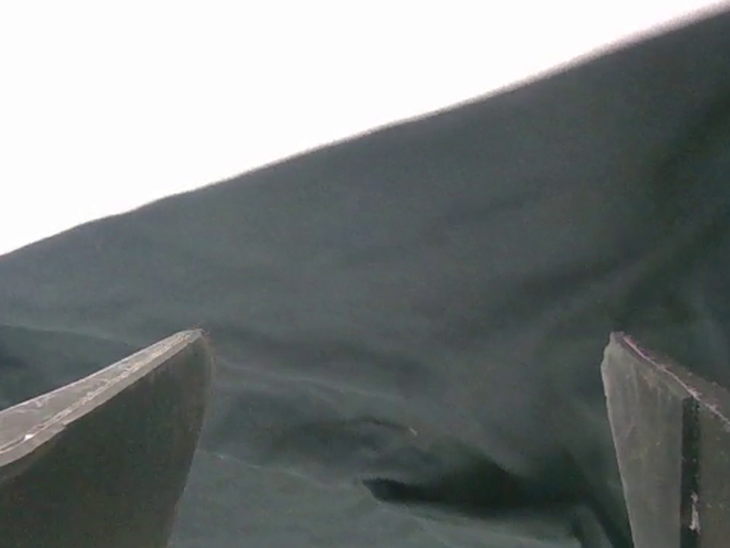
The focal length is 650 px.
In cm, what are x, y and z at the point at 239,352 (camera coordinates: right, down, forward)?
(-5.1, 3.2, 27.6)

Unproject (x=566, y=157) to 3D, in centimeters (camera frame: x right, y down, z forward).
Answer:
(5.8, -3.3, 18.2)

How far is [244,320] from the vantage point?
26.6cm

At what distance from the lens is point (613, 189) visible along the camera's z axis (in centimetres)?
18.1

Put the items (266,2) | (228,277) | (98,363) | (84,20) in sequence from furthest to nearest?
(98,363)
(228,277)
(84,20)
(266,2)

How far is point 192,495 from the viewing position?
34.6 centimetres

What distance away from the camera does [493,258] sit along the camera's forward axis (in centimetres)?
20.7

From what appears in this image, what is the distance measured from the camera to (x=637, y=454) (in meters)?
0.116

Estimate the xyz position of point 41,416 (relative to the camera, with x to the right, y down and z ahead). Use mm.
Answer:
(-47, 21, 100)

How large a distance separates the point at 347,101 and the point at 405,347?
9.2 centimetres

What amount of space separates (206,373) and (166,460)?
1.08 inches

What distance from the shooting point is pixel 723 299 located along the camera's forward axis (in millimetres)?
182

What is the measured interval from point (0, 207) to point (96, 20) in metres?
0.108

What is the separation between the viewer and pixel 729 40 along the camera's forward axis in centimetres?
15.1

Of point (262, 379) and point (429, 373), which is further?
point (262, 379)

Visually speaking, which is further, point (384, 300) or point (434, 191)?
point (384, 300)

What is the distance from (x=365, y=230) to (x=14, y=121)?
0.145m

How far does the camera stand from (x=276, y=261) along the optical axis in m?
0.244

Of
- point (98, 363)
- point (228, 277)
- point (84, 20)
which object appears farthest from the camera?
point (98, 363)

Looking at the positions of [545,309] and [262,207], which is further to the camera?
[262,207]

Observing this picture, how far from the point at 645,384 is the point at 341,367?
0.520 ft

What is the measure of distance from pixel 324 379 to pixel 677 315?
137mm

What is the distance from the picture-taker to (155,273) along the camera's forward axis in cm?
27.2
